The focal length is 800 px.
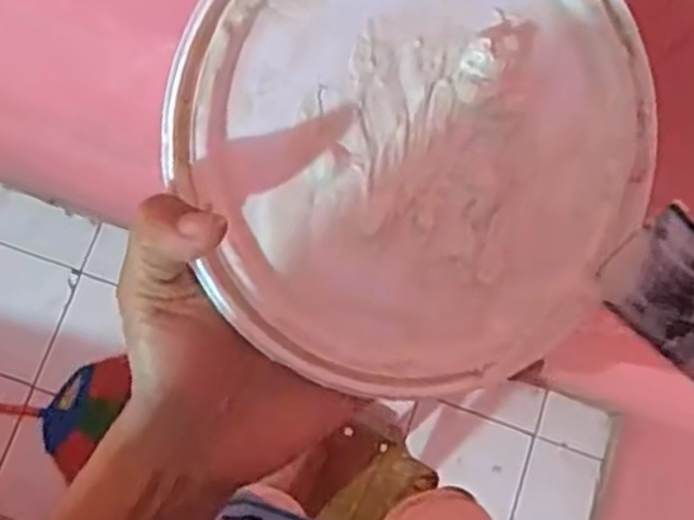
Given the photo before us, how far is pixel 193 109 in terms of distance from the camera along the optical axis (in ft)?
0.84

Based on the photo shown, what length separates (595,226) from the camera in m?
0.31

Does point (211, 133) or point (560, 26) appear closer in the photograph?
point (211, 133)

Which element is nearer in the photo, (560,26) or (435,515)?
(560,26)

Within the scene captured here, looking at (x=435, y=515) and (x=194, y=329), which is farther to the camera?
(x=435, y=515)

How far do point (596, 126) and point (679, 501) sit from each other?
5.242 feet

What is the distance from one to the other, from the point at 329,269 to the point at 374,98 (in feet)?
0.20

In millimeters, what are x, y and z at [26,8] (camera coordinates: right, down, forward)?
(-300, -235, 715)

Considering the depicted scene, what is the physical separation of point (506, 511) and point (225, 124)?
1991mm

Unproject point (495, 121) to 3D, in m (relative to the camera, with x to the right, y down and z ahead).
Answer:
(0.053, -0.050, 0.284)

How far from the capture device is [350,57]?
27.0 centimetres

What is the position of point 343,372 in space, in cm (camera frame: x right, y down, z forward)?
(-0.2, 3.9, 28.5)

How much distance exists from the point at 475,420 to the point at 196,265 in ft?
6.25

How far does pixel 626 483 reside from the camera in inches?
75.92

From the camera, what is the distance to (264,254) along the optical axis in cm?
27.2

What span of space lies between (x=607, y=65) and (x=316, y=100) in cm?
11.2

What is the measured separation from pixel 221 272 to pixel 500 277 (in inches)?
4.08

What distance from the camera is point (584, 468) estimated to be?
2108 mm

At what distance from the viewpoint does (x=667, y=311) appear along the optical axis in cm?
28.7

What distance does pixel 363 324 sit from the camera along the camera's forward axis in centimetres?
28.6

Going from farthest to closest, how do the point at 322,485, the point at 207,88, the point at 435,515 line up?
1. the point at 322,485
2. the point at 435,515
3. the point at 207,88

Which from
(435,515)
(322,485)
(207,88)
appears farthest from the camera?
(322,485)

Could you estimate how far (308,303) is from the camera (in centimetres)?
27.9
